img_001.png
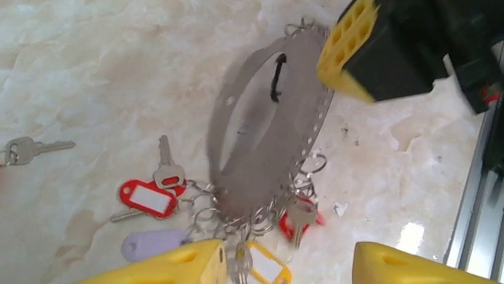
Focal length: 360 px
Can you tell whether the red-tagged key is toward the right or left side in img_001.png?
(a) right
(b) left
b
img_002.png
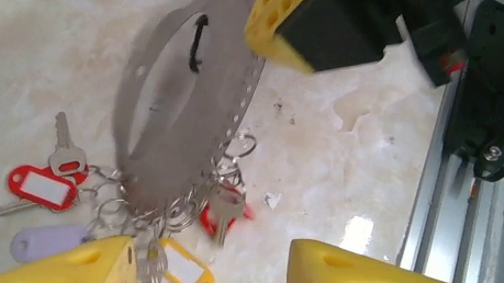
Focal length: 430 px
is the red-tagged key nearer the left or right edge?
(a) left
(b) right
a
